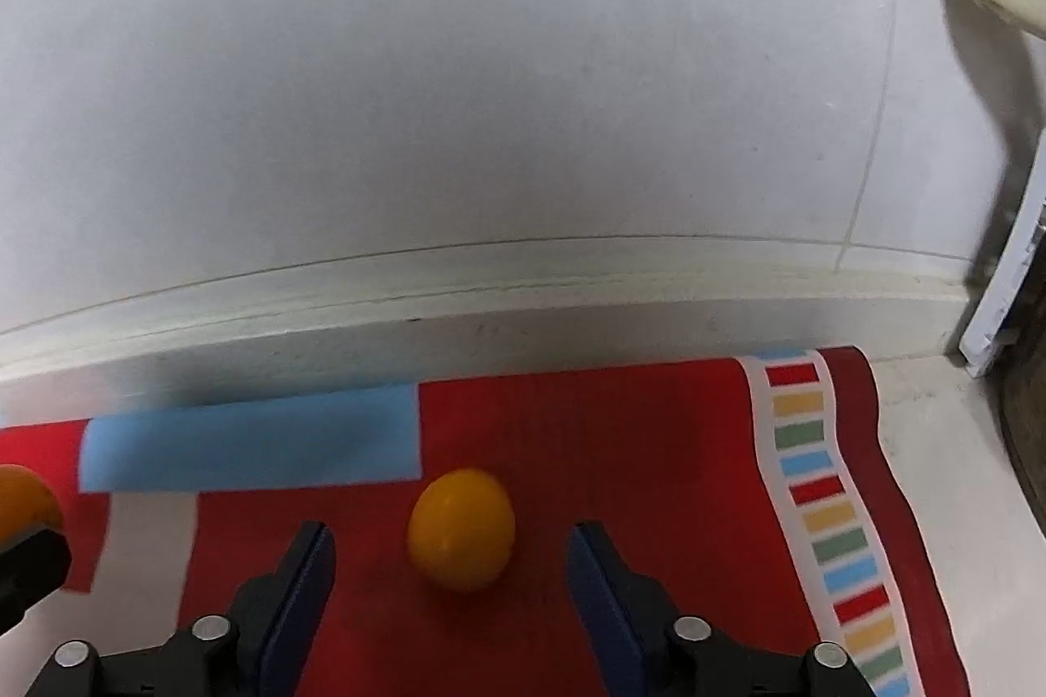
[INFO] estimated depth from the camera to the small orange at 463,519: 13.6 centimeters.
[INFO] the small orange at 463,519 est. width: 3.1 centimeters.
